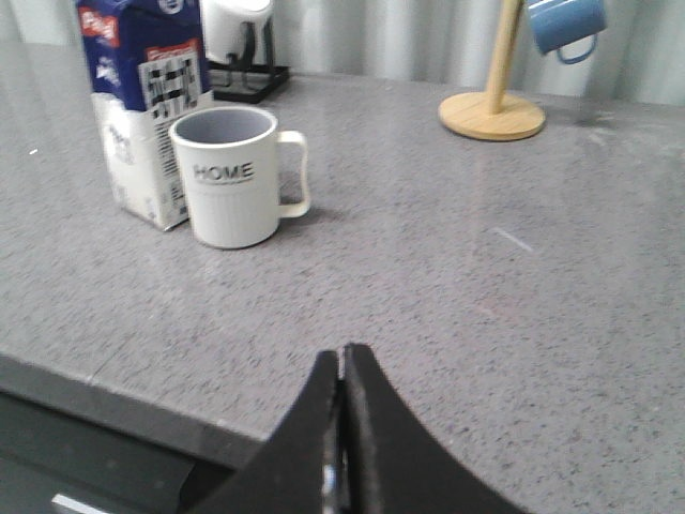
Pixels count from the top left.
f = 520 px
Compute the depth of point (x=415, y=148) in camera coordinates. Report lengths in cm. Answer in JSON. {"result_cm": 57.7}
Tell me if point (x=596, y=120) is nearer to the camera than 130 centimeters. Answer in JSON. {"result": true}
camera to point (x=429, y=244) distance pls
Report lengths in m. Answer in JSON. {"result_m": 0.425}
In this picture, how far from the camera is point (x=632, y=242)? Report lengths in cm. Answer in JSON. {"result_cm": 42.3}
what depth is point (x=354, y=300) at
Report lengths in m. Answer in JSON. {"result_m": 0.368}
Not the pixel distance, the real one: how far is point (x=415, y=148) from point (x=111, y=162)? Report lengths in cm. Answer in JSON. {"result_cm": 30.7}
